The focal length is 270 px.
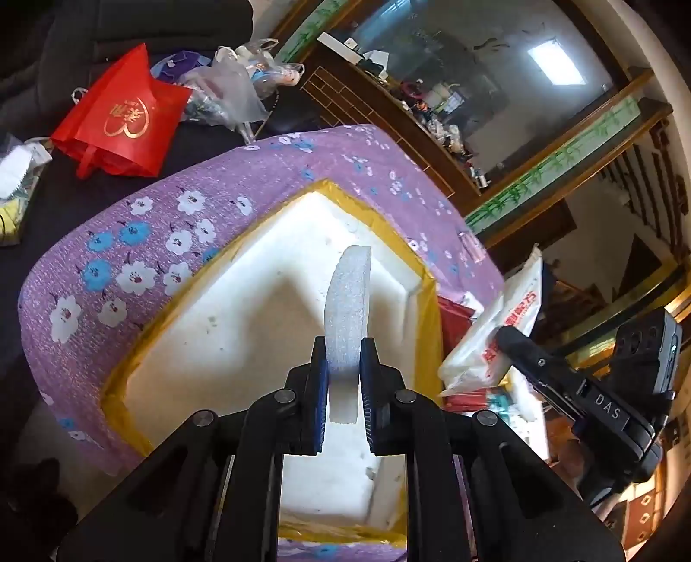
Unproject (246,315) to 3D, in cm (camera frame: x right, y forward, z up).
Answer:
(-6.3, 16.7, -2.1)

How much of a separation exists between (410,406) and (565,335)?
2.75 meters

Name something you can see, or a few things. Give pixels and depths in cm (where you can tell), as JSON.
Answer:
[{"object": "red bag", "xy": [121, 116]}, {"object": "white foam slab", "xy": [348, 311], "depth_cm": 9.9}, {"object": "open white foam box", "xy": [225, 337], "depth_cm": 14.8}]

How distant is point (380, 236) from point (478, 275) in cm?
48.0

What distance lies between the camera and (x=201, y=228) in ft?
0.58

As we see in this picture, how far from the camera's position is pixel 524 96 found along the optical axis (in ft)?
3.00

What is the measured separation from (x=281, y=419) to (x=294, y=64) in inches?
50.31

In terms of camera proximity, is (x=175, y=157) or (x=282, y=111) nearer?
(x=175, y=157)

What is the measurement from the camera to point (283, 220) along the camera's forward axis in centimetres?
23.8

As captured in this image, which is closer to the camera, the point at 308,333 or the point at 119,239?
the point at 119,239

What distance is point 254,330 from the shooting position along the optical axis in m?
0.17

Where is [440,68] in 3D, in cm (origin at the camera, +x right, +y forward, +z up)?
(52.9, 101.5, 115.9)

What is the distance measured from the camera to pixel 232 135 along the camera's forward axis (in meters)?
0.77

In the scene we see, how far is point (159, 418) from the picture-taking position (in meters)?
0.10

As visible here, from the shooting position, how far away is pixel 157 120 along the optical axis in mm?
399

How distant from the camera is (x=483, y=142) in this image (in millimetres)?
1165

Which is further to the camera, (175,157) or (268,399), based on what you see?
(175,157)

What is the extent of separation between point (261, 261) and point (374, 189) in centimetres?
30.5
